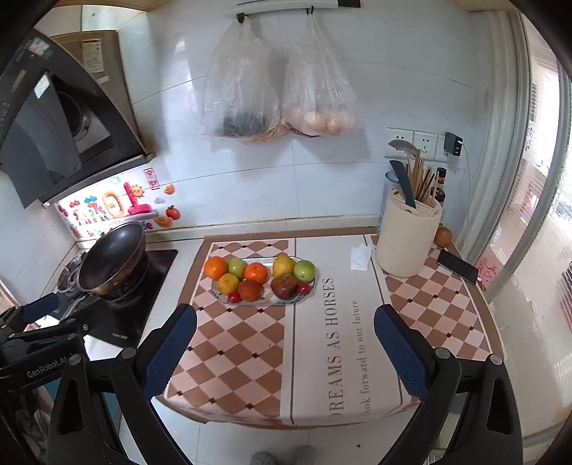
- depth gap the yellow pear located at (284, 265) vs the mat located at (321, 339): 0.099 m
- viewer distance to the spot at pixel (227, 391): 0.386 m
- shallower of the wok located at (112, 258) and the spot at pixel (419, 196): the spot at pixel (419, 196)
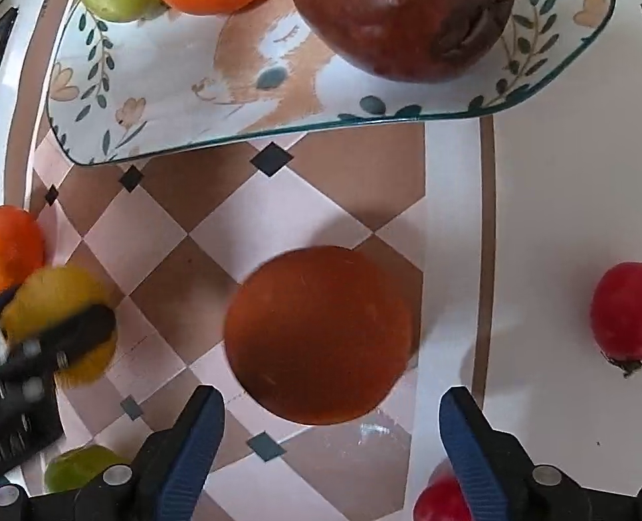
- depth gap the spot at pixel (68, 249) vs the spot at pixel (215, 286): 0.043 m
- viewer distance to the dark red-brown fruit located at (318, 335): 0.111 m
- shallower of the spot at pixel (112, 186) and the spot at pixel (593, 465): the spot at pixel (593, 465)
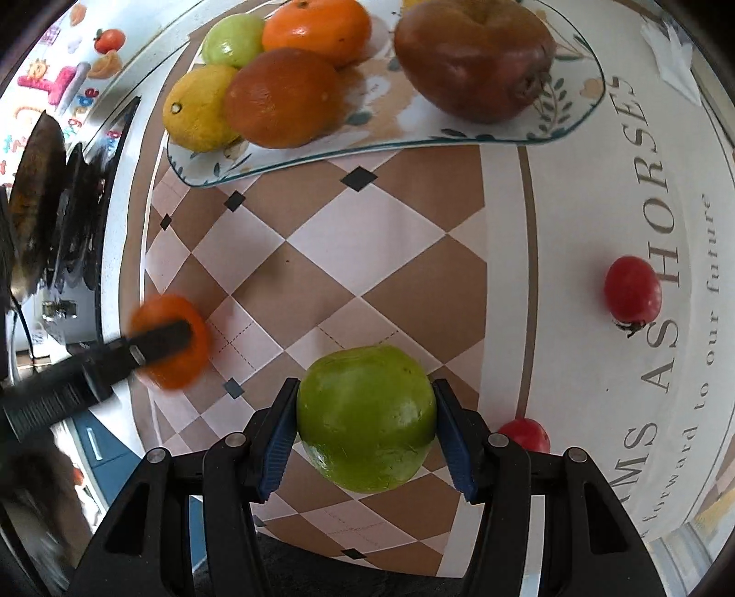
- depth gap the spot at pixel (184, 319) vs the plate located at (460, 138): 0.044 m
- viewer distance to the green apple located at (365, 418): 0.083 m
- shallower of the spot at pixel (532, 454) and the spot at pixel (456, 164): the spot at pixel (532, 454)
